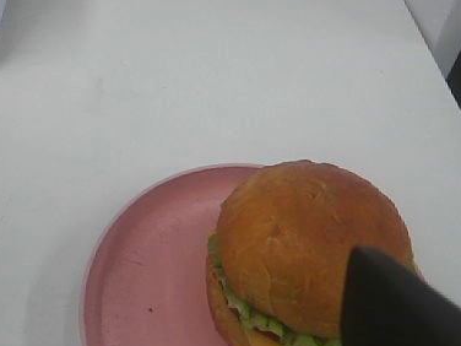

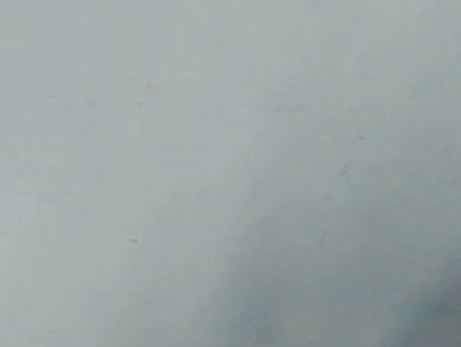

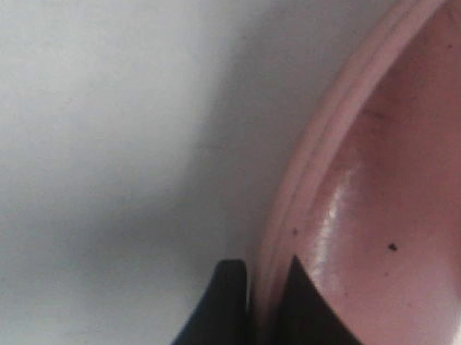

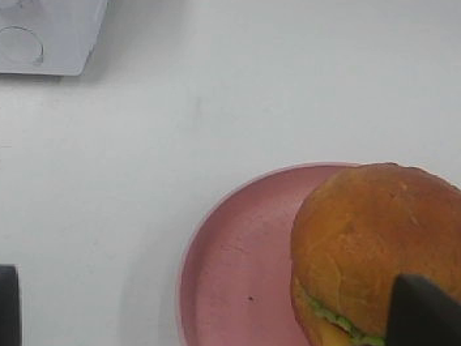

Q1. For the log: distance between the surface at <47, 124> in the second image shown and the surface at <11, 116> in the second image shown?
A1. Approx. 0.9 cm.

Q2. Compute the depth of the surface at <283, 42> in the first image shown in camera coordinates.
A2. Approx. 56.3 cm.

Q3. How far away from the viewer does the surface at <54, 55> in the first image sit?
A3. Approx. 52.1 cm.

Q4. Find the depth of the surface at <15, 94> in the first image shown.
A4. Approx. 48.8 cm.

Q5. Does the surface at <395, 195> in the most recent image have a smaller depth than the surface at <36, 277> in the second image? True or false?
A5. False.

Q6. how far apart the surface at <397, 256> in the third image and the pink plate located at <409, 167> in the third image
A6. Approx. 2.3 cm.

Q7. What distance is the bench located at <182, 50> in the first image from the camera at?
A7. Approx. 54.1 cm.

